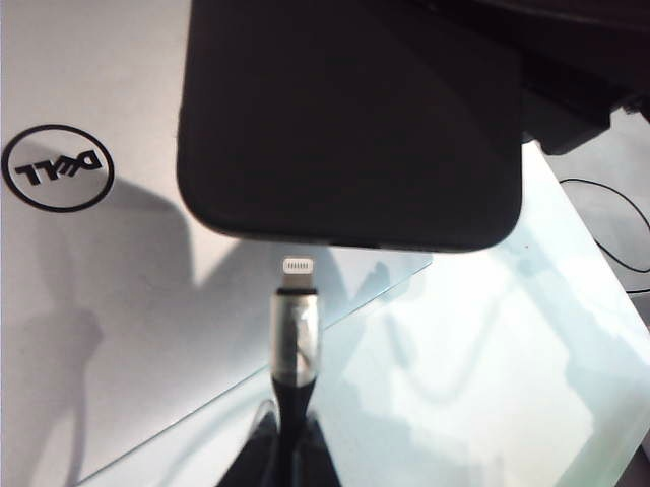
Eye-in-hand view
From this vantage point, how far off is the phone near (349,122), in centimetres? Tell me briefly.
The distance between the lens and the phone near (349,122) is 9.9 centimetres.
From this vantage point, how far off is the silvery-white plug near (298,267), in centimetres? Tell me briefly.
The distance between the lens and the silvery-white plug near (298,267) is 9.9 centimetres.
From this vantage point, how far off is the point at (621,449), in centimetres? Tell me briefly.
The distance between the lens and the point at (621,449) is 32.1 centimetres.
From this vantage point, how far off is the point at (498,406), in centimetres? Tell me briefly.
The distance between the lens and the point at (498,406) is 28.2 centimetres.
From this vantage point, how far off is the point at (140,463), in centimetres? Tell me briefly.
The distance between the lens and the point at (140,463) is 17.0 centimetres.
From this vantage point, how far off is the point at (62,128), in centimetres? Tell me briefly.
The distance between the lens and the point at (62,128) is 19.6 centimetres.
